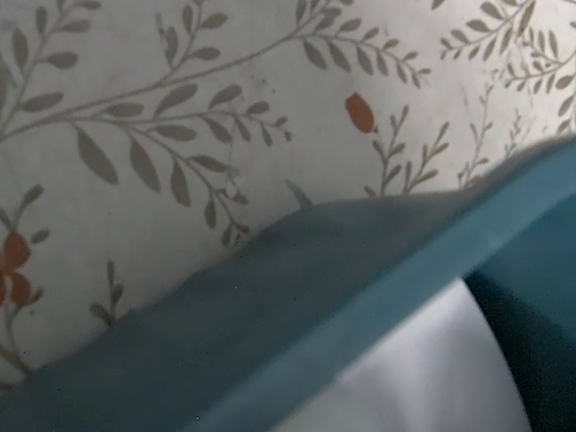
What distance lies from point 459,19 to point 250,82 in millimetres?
65

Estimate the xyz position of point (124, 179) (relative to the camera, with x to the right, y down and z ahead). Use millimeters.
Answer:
(-31, -6, 102)

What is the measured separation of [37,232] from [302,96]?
0.203ft

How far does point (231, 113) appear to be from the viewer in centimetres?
11.4

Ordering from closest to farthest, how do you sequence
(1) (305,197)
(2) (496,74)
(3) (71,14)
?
(3) (71,14)
(1) (305,197)
(2) (496,74)

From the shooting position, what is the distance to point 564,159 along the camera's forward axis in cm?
6.4

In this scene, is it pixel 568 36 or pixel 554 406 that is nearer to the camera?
pixel 554 406

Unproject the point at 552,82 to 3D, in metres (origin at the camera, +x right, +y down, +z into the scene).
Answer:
(0.077, -0.037, 0.172)

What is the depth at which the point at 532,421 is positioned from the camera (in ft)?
0.45

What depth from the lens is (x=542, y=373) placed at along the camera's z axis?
0.13m

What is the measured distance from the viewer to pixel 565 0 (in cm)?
17.3

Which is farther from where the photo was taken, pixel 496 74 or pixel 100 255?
pixel 496 74

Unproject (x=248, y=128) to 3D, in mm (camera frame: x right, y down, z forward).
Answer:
(-9, -17, 116)

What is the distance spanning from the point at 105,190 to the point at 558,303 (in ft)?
0.30

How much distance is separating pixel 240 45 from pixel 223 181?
2.6cm

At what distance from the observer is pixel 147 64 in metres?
0.10

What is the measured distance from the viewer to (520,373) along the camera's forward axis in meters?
0.13

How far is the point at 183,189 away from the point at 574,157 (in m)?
0.07

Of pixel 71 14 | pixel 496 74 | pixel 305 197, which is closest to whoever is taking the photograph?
pixel 71 14

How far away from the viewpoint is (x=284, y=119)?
4.76 inches

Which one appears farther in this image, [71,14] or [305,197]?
[305,197]

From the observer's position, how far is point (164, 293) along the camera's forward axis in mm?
107
